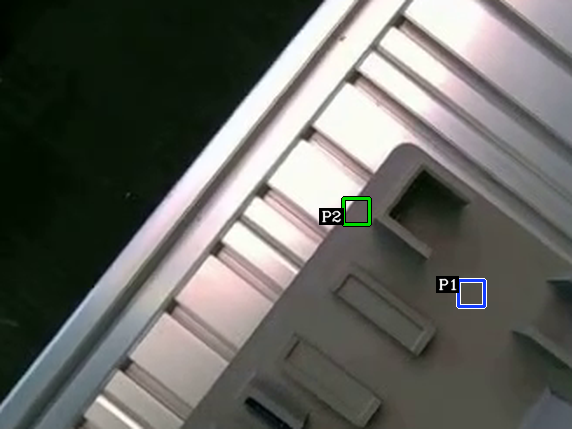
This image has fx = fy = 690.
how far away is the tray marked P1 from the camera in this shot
I'd estimate 357 millimetres.

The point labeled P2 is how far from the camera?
That's 368 millimetres.

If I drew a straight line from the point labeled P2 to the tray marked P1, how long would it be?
I'd say 75 millimetres.

